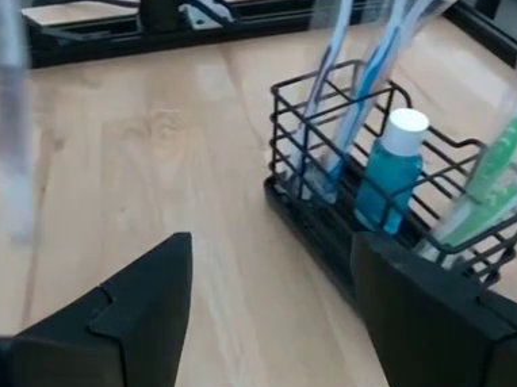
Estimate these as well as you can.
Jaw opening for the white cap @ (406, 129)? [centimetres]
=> Approx. 2.0 centimetres.
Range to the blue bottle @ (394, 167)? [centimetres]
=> Approx. 26.1 centimetres.
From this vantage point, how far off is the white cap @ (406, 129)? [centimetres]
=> Approx. 24.5 centimetres.
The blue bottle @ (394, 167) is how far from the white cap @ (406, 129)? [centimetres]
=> Approx. 2.7 centimetres.
